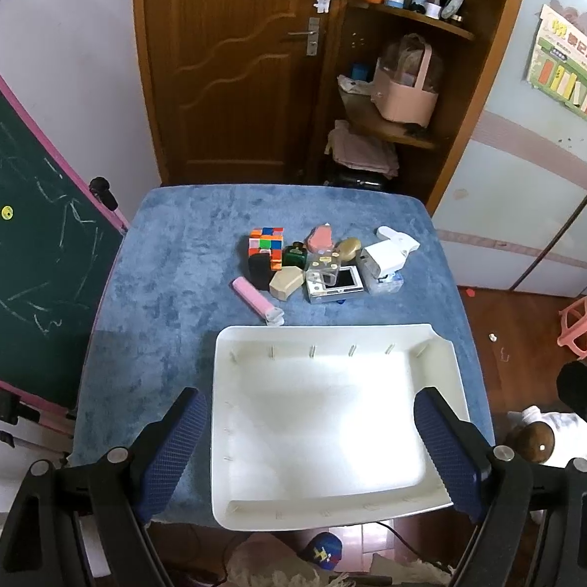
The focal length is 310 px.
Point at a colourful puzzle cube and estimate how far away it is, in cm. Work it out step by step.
Location: (269, 238)
Edge pixels: (248, 247), (282, 249)
Span in pixels = sqrt((282 - 248)**2 + (249 - 247)**2) = 34 px
Actual span ~ 5.5 cm
Distance = focal length * actual span / span in pixels = 310 * 5.5 / 34 = 50.1 cm
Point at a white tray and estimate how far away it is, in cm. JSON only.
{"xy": [316, 440], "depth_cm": 38.4}
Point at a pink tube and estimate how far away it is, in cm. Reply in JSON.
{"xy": [274, 315], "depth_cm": 44.9}
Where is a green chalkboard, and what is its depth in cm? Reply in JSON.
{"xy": [57, 245], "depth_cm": 47.1}
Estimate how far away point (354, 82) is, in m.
0.95
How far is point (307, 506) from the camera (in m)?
0.34
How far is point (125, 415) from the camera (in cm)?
36.6
